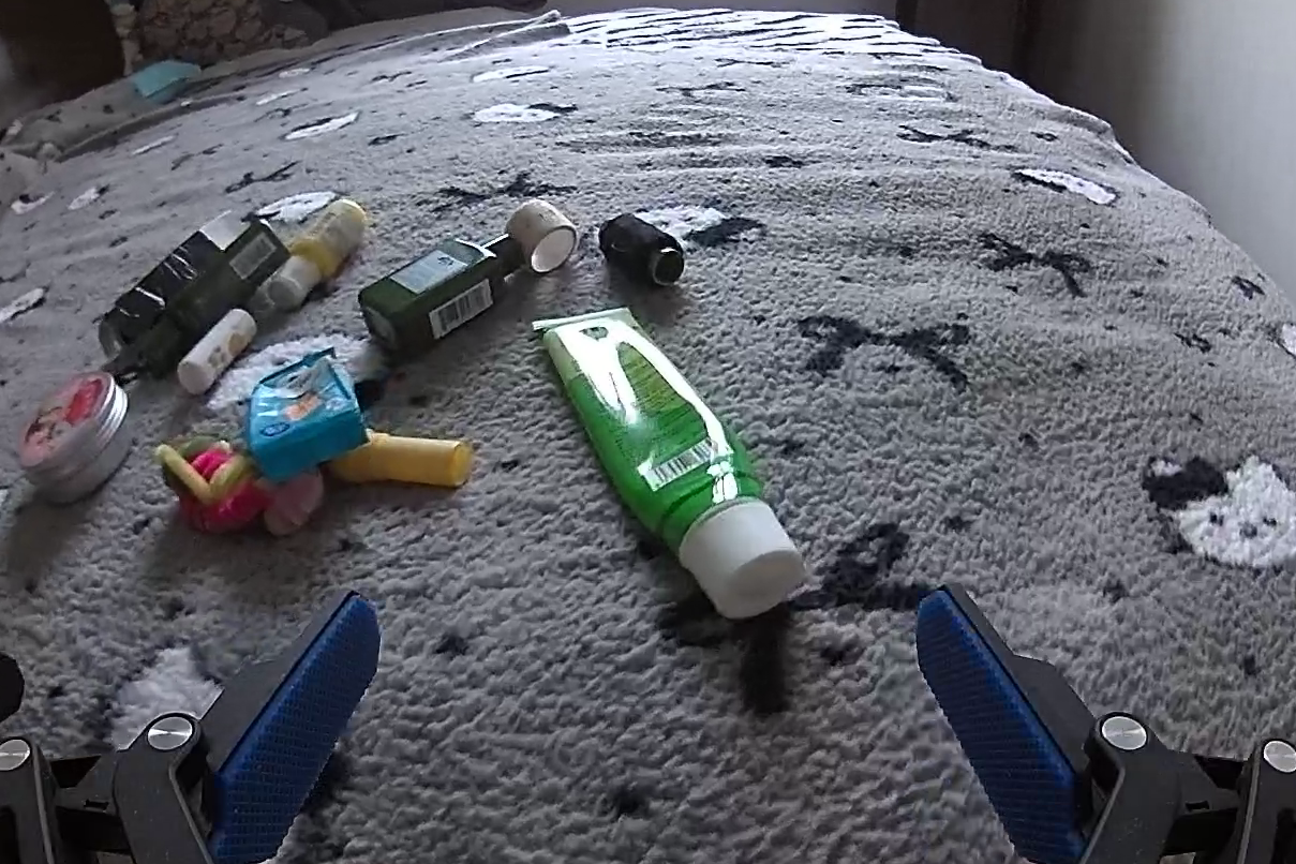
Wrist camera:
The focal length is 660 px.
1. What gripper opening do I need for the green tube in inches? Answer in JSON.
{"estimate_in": 1.6}
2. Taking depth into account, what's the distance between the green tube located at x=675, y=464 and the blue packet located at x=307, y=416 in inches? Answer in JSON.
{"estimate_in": 5.1}
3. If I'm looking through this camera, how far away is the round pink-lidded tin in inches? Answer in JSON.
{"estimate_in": 8.3}
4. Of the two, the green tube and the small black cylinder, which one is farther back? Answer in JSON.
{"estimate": "small black cylinder"}
